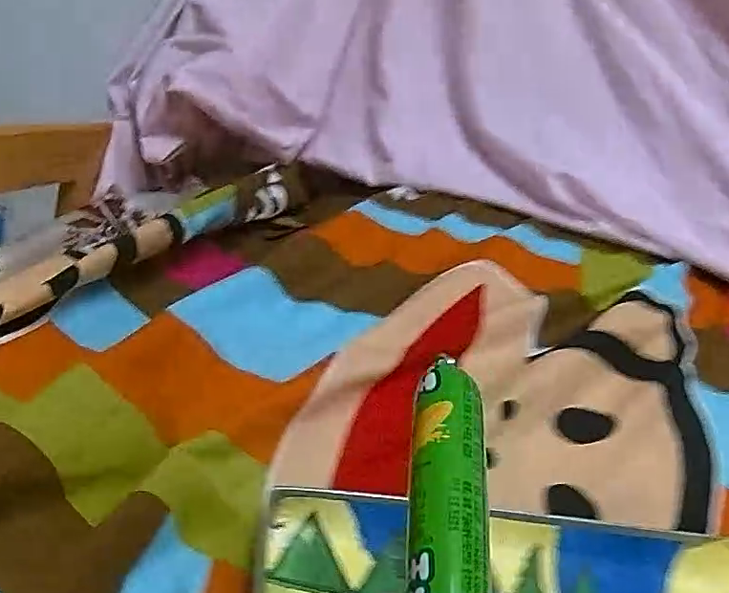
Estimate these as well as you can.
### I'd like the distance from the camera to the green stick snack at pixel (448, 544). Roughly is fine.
14 centimetres.

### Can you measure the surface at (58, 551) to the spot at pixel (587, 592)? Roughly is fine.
29 centimetres.

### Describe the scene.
A colourful patchwork-patterned cloth with a cartoon face is spread out, with part of it bunched up on the left. A green wrapped stick with a yellow picture on it is in the foreground, above a panel printed with green triangles. A plain draped cloth hangs behind, with a wooden edge at the left.

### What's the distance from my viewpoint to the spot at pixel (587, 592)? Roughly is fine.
38 centimetres.

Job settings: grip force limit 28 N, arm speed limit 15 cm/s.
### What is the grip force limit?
The grip force limit is 28 N.

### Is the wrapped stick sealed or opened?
Its visible end looks sealed.

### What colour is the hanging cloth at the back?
Pale pink

